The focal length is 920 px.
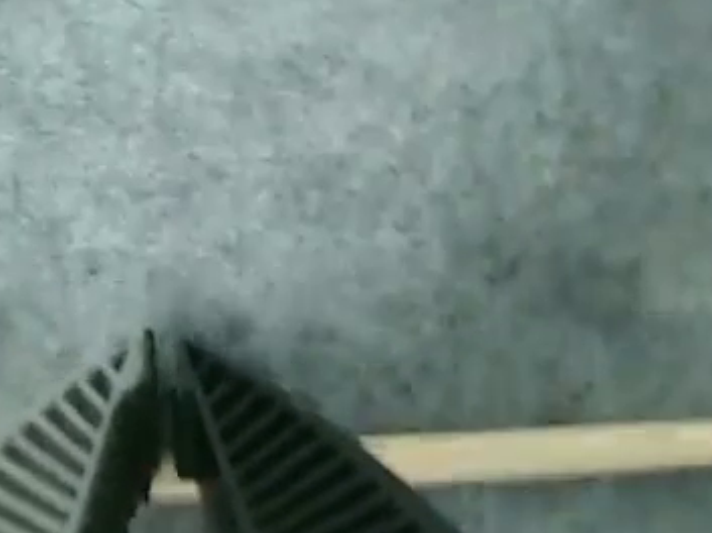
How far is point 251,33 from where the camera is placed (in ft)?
0.49

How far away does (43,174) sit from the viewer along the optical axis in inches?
5.74

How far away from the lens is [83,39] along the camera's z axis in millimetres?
145

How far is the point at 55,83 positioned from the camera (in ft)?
0.48

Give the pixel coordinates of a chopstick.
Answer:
[581,449]

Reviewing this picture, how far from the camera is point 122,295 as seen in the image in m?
0.15

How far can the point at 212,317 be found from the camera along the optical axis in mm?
152

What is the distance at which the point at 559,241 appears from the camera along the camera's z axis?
0.512 ft
